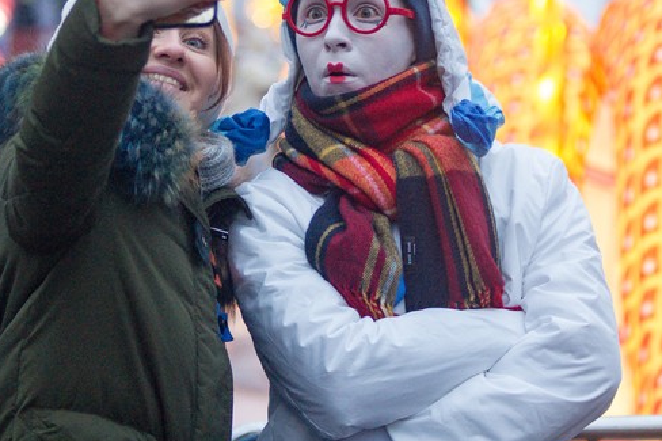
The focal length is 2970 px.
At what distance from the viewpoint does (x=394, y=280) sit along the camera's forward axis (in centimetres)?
426

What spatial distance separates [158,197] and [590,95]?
5890 millimetres

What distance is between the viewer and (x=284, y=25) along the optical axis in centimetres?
482

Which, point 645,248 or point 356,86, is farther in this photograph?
point 645,248

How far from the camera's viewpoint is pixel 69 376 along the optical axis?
3807 millimetres

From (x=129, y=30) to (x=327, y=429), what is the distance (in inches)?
32.0

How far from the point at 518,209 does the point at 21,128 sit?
1.00 metres

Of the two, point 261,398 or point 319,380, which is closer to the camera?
point 319,380

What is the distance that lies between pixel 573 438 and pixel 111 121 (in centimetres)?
139

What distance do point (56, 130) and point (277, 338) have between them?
738 millimetres

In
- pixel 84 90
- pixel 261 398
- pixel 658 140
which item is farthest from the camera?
pixel 261 398

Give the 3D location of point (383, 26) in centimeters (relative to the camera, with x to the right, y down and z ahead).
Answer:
(8, -29, 449)

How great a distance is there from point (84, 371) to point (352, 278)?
539 mm

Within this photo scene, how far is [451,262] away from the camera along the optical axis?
4.23 meters

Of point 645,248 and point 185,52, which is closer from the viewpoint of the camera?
point 185,52

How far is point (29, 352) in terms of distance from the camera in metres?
3.82

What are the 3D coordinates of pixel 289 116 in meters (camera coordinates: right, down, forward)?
(-0.07, -0.17, 4.78)

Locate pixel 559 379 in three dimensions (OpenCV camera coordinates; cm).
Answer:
(31, 22, 409)

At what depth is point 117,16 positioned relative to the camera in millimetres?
3521

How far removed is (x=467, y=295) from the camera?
4231mm

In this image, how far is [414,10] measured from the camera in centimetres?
456

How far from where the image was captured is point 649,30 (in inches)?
353

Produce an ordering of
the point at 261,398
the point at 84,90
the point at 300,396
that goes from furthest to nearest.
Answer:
the point at 261,398, the point at 300,396, the point at 84,90
